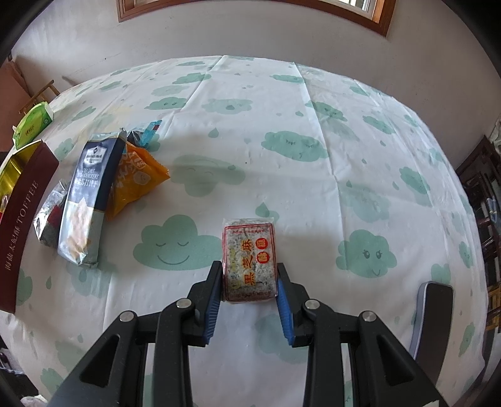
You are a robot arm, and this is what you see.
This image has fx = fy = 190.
Which side edge of the image is the orange packet seen at x=135, y=185 not nearer to than the small sesame cake block seen at x=250, y=260, left or right?

Right.

Scrolling through this picture from its lower end, which of the orange packet seen at x=135, y=185 or the small sesame cake block seen at x=250, y=260 do you come across first?

The small sesame cake block.

In the camera's view, which way would the small sesame cake block seen at x=250, y=260 need to slide to line up with the orange packet seen at x=135, y=185: left or right?

Left.

If the navy cracker bag seen at x=88, y=197 were nudged away from the picture's centre line, which way would it travel, right or left?

Left.

